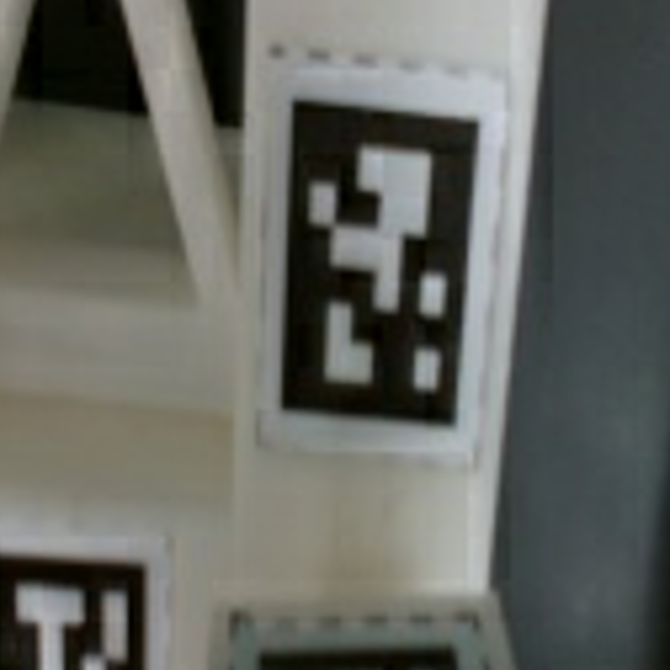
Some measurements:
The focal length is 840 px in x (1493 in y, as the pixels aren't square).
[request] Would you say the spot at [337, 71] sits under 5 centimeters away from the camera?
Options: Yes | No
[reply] No
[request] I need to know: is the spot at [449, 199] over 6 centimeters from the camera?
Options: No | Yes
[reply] Yes
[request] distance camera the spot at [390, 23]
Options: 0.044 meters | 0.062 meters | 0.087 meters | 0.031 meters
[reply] 0.087 meters
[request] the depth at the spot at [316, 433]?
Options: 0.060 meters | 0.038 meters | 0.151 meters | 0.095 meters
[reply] 0.095 meters
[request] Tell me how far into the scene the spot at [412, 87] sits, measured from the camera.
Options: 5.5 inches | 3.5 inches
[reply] 3.5 inches
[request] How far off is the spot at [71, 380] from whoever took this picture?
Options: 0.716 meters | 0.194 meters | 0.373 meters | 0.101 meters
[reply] 0.101 meters
